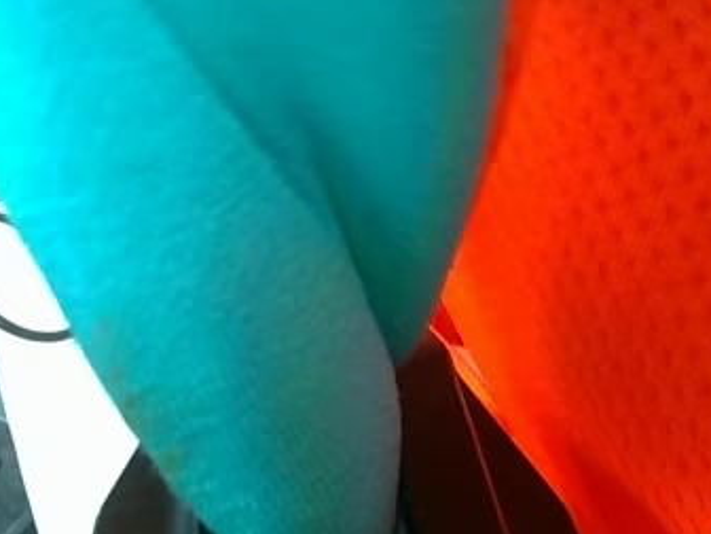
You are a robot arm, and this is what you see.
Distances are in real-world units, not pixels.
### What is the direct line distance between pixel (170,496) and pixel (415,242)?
Just about 0.027 m.

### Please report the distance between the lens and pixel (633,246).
0.096 m from the camera.

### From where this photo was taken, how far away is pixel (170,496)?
It's roughly 0.063 m from the lens.

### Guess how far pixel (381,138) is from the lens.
Looks like 0.062 m.

